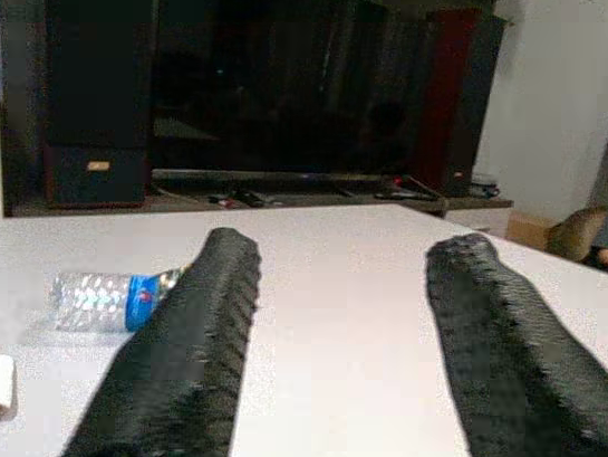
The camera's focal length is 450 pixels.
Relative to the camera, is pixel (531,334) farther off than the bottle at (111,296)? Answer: no
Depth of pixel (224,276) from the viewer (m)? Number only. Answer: 0.079
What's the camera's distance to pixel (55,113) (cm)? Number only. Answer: 102.7
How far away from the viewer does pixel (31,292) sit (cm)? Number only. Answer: 45.3
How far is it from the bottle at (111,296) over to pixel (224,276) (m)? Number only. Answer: 0.350
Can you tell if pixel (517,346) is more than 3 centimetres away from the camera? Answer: yes
